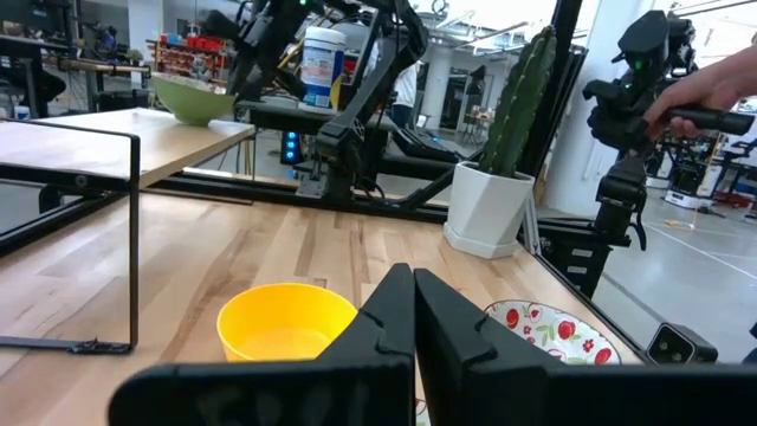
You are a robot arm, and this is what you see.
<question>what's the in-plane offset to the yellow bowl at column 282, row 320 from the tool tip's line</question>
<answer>left by 11.7 centimetres, then down by 18.6 centimetres</answer>
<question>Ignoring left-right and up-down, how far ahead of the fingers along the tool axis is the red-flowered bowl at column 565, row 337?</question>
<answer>22.4 centimetres</answer>
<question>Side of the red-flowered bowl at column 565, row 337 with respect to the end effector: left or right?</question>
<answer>right</answer>
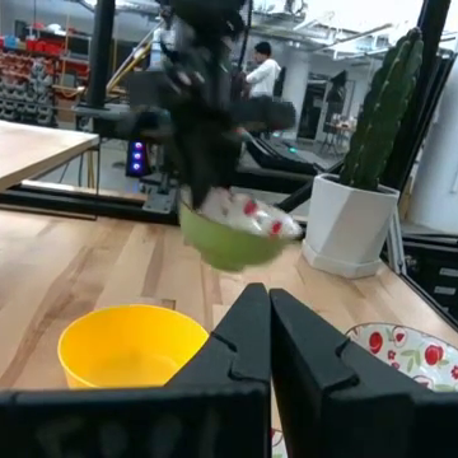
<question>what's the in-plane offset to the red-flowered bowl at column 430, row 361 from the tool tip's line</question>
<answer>right by 17.4 centimetres, then down by 19.2 centimetres</answer>
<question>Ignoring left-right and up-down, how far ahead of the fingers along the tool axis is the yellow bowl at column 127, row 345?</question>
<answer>24.6 centimetres</answer>
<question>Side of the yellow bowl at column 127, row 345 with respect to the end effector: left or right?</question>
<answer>left</answer>
